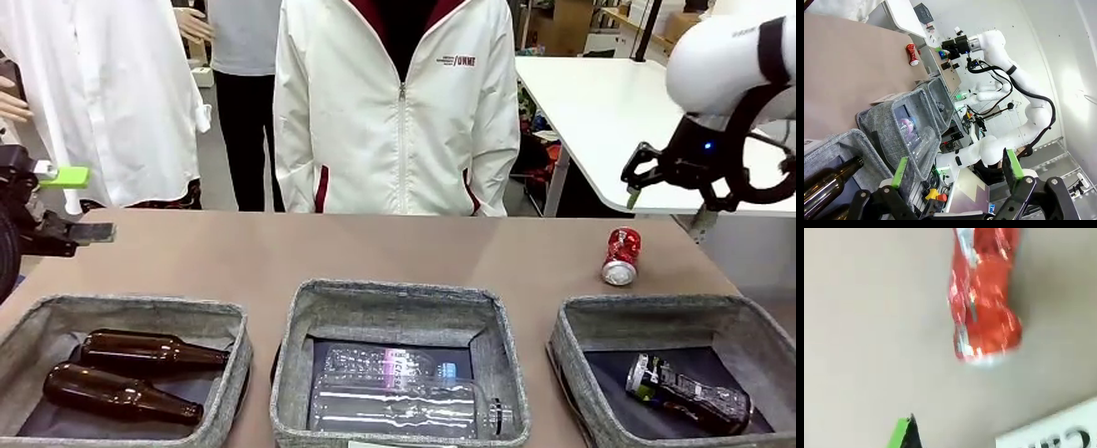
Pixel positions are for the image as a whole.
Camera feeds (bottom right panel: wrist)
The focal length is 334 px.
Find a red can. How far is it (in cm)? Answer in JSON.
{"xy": [981, 280], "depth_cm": 24.0}
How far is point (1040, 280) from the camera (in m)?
0.28
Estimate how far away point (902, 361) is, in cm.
30.8
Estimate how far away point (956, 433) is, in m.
0.33
